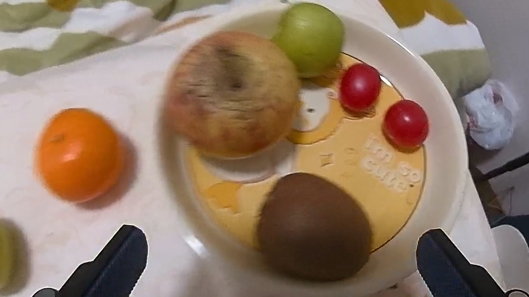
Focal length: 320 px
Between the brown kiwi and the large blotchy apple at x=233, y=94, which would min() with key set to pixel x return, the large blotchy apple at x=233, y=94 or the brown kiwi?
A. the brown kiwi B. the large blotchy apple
B.
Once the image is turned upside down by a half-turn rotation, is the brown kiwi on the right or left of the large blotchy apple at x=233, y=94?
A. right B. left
B.
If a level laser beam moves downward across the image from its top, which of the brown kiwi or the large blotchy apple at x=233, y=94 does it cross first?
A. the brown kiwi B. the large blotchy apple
B.
